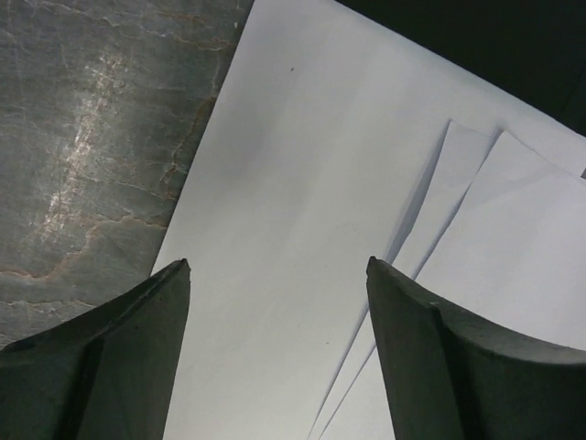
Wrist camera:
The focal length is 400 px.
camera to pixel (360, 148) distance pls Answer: 193 millimetres.
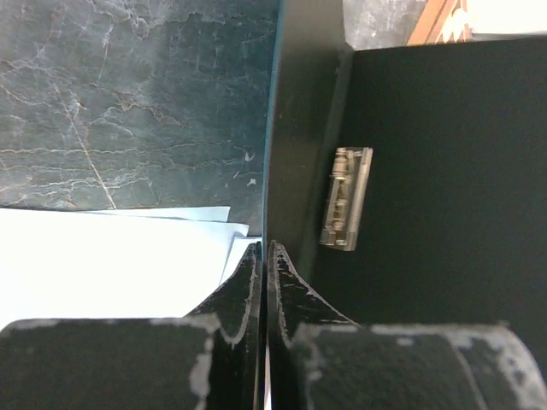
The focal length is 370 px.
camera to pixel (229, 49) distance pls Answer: 264 millimetres.
